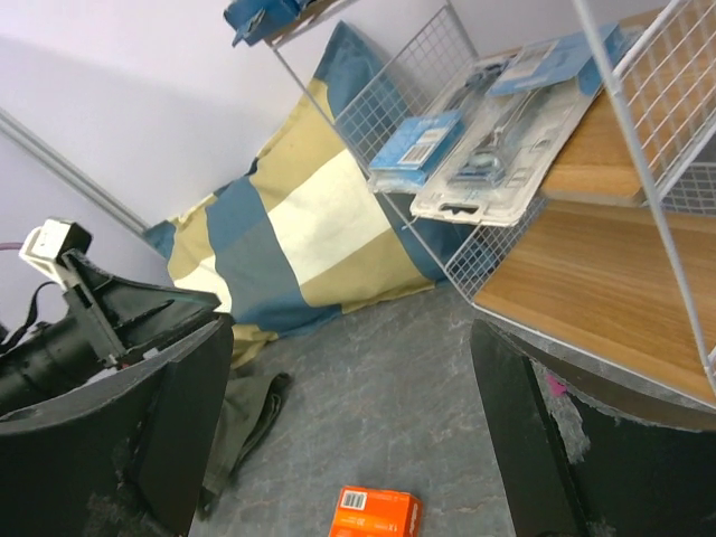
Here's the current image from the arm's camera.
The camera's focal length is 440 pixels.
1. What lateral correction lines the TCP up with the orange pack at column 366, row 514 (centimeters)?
right 1.3 centimeters
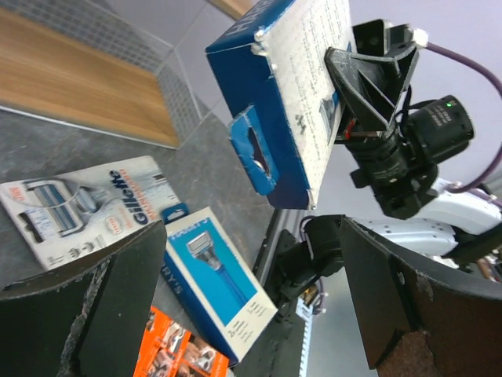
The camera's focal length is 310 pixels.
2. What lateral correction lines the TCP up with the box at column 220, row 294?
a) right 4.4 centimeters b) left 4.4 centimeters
b)
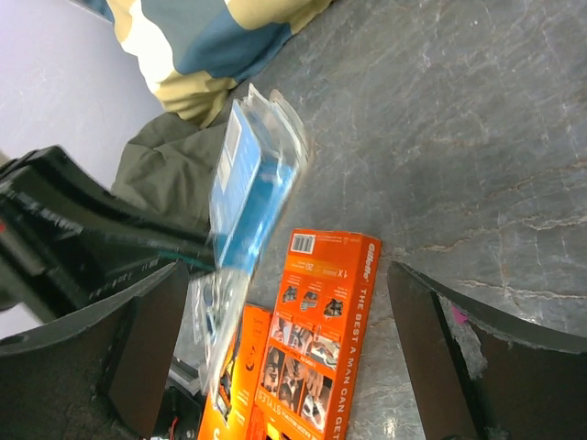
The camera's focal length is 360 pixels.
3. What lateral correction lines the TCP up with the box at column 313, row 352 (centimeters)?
right 2.0 centimeters
